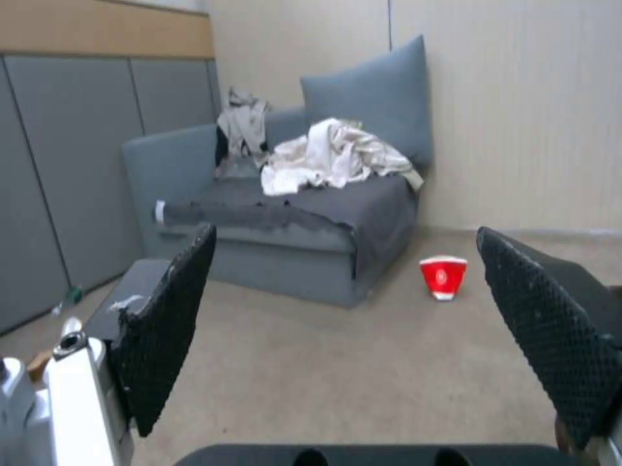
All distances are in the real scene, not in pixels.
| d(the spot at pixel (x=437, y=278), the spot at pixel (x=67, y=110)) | 1.72 m |
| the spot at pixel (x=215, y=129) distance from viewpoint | 1.99 m |
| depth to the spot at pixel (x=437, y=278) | 1.08 m |
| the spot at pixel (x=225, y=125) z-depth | 1.97 m |
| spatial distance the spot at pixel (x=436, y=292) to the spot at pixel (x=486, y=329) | 0.19 m |
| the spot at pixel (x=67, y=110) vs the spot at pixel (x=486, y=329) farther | The spot at pixel (x=67, y=110) |
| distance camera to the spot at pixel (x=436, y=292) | 1.08 m |
